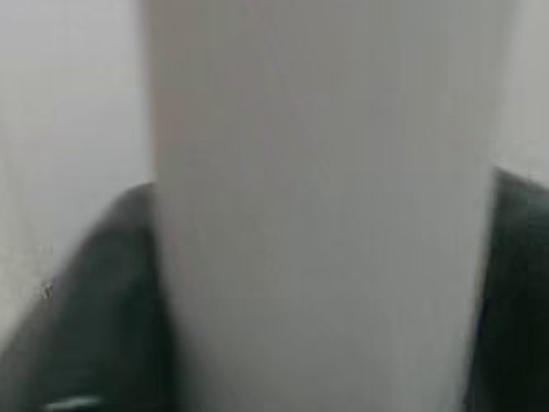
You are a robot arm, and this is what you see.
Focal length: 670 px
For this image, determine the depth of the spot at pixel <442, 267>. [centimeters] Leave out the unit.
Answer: 6.2
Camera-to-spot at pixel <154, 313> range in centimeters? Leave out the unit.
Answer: 6.4
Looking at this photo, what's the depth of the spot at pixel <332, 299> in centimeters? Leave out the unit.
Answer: 6.0
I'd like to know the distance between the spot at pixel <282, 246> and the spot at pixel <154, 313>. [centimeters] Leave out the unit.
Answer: 1.5
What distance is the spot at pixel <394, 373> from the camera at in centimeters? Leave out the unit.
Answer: 6.4
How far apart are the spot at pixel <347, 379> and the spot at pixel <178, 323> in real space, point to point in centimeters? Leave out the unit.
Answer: 1.7
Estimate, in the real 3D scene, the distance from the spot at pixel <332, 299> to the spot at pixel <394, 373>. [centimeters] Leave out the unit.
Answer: 1.1
